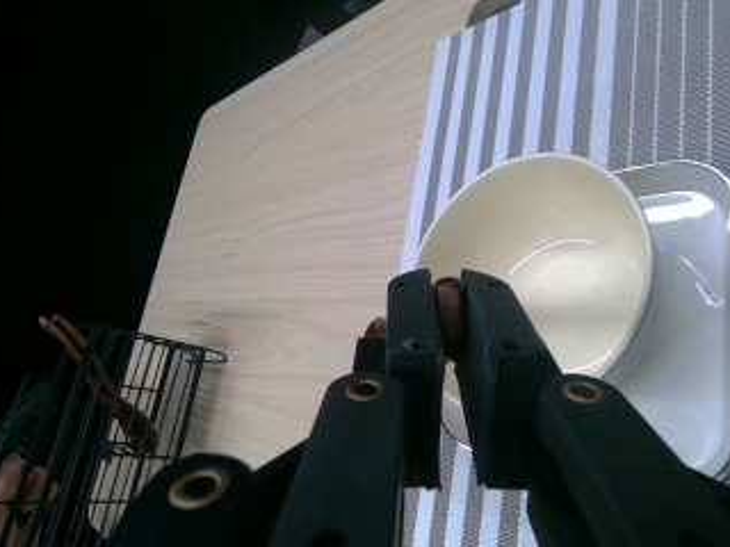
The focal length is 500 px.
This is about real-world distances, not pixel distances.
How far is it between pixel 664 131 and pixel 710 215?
0.06 m

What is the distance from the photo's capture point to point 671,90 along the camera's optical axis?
257mm

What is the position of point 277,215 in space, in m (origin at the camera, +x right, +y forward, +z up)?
(-0.092, 0.533, 0.062)

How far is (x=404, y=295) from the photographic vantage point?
0.341 feet

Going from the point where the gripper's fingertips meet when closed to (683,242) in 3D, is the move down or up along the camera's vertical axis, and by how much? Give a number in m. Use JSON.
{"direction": "up", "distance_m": 0.021}

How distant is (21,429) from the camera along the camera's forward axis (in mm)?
512

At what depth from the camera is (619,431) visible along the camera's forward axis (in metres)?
0.06

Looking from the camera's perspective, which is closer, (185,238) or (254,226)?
(254,226)

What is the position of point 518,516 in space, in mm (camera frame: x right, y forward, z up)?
(80, 252, -126)

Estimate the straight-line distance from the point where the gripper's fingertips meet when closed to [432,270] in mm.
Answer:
154

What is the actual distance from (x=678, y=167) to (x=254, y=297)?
15.65 inches

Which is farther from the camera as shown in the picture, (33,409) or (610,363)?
(33,409)

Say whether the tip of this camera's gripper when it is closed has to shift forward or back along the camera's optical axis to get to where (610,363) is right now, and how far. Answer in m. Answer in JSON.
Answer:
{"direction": "forward", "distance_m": 0.068}

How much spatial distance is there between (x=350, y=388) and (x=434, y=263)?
0.647 feet

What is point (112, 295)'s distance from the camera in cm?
115.4

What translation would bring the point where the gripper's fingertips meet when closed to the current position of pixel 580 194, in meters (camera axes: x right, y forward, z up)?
(0.086, 0.115, 0.043)

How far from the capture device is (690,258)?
0.23 m

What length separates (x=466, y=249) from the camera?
0.27m

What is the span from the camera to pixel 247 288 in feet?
1.75

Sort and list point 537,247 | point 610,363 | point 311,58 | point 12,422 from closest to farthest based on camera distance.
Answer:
point 610,363
point 537,247
point 12,422
point 311,58

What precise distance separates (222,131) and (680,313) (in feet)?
2.15

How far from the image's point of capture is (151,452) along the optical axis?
503 millimetres

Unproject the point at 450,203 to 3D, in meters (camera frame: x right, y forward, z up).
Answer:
(0.045, 0.257, 0.036)

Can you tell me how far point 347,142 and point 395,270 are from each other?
16.3 centimetres

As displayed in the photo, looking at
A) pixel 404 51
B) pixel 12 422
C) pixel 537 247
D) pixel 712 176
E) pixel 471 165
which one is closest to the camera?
pixel 712 176

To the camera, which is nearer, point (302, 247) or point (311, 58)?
point (302, 247)

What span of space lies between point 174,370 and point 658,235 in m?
0.54
